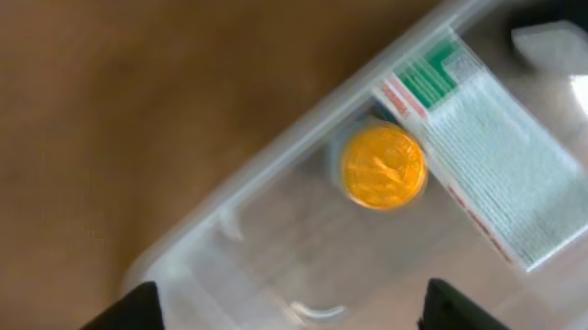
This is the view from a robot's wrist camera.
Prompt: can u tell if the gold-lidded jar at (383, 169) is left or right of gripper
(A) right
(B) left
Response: (A)

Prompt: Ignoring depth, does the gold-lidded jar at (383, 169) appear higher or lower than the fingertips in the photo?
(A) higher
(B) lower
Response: (A)

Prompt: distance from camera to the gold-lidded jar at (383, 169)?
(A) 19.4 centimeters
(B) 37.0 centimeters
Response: (A)

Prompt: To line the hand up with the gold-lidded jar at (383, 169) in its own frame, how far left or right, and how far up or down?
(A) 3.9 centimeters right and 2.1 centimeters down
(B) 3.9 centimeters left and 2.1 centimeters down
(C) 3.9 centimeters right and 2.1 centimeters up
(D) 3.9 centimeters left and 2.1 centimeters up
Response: (A)

